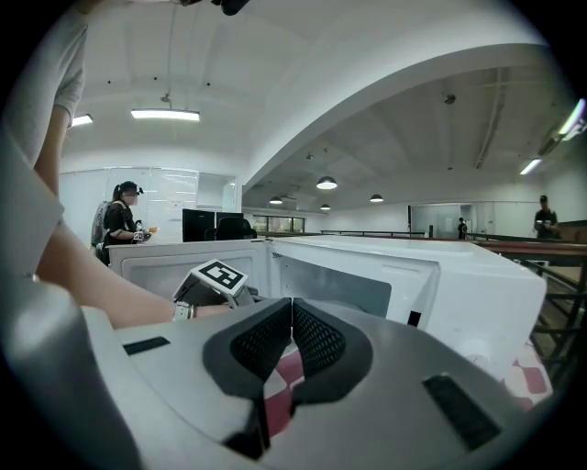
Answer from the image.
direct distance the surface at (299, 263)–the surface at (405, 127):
408 centimetres
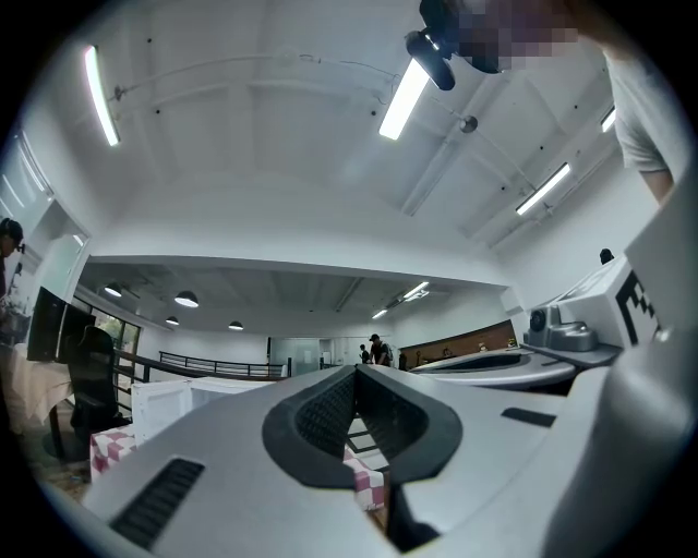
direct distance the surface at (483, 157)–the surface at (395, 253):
215 centimetres
